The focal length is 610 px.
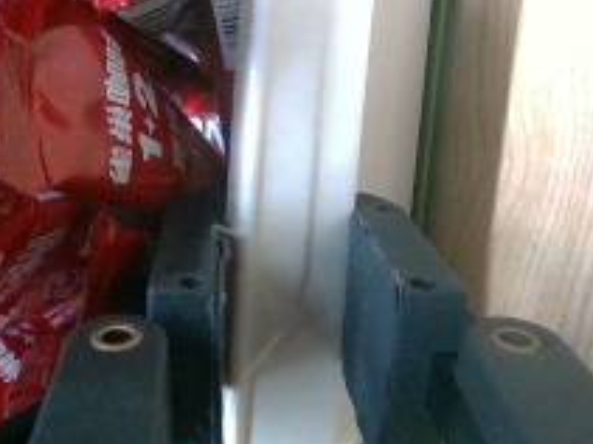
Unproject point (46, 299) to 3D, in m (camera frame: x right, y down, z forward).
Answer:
(-0.040, 0.012, 0.094)

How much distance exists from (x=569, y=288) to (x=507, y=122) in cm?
3.5

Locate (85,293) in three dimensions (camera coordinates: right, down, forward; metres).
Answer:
(-0.034, 0.012, 0.095)

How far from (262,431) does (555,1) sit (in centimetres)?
9.3

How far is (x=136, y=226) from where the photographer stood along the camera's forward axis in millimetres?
97

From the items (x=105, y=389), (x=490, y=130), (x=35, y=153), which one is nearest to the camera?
(x=105, y=389)

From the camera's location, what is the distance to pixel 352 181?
95mm

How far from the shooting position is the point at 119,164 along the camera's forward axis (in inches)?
3.62

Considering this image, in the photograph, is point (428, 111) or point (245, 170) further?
point (428, 111)

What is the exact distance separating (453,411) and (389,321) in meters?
0.013

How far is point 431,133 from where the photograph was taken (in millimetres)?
140

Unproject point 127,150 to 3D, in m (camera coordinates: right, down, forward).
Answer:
(-0.026, -0.011, 0.093)

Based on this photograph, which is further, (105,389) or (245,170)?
(245,170)

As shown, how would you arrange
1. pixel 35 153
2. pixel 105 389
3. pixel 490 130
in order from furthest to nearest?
pixel 490 130, pixel 35 153, pixel 105 389

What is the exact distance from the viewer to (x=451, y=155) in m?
0.140

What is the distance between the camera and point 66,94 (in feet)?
0.287

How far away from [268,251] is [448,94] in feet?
0.212

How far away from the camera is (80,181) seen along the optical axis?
0.291 feet

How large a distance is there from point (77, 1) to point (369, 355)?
6.8cm

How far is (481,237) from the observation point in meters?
0.134

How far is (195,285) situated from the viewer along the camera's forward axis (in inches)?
3.09
